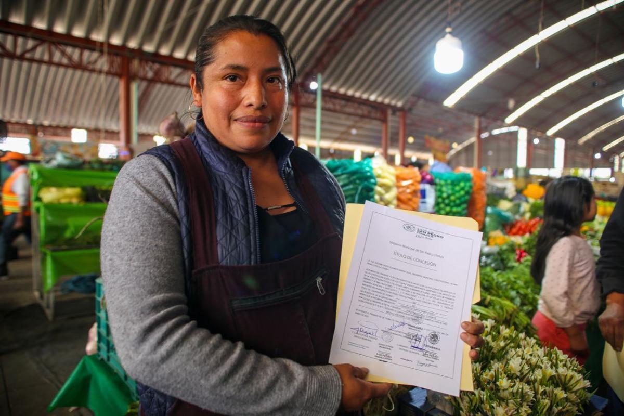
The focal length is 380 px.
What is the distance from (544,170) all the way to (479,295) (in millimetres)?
1551

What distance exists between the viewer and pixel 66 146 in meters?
7.29

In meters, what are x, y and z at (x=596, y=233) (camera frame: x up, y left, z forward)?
(-0.23, -2.56, 3.41)

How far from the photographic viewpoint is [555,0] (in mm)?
1838

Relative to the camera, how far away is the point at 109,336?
7.60 feet

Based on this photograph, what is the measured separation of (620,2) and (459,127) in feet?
72.6

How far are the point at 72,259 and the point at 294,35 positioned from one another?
8452 millimetres

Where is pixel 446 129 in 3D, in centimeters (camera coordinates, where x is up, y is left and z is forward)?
(465, -793, 2236)

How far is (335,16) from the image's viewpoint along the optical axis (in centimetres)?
1033

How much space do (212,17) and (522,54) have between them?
28.3ft

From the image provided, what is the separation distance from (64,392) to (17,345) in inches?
74.7

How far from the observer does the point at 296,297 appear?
920mm

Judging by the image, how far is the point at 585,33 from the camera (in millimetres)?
1439

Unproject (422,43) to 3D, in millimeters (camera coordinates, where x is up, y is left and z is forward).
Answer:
(5289, -3551, 12180)

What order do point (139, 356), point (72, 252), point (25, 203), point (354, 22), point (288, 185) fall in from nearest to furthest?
point (139, 356) < point (288, 185) < point (72, 252) < point (25, 203) < point (354, 22)

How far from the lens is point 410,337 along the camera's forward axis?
929mm

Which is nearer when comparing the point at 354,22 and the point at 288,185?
the point at 288,185

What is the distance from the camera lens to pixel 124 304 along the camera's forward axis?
0.74 metres

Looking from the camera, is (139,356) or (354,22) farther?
(354,22)

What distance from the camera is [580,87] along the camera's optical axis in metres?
1.41

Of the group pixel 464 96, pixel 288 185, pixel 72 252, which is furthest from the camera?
pixel 72 252

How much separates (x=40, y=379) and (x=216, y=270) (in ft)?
10.6

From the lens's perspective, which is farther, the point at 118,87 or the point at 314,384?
the point at 118,87
